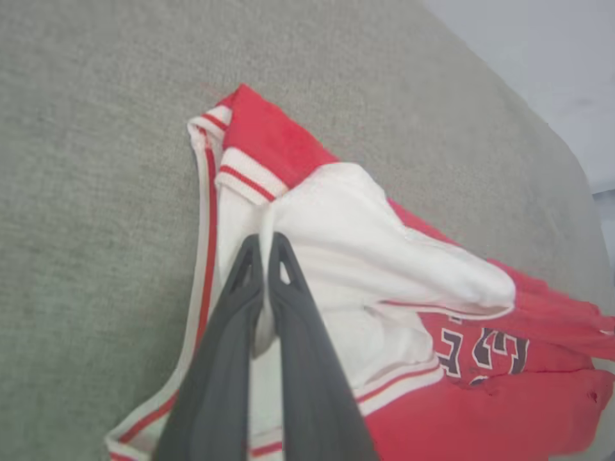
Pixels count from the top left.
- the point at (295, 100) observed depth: 7.2 inches.
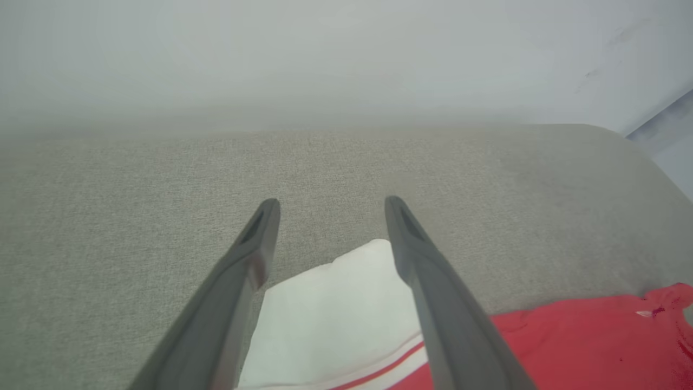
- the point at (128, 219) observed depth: 8.8 inches.
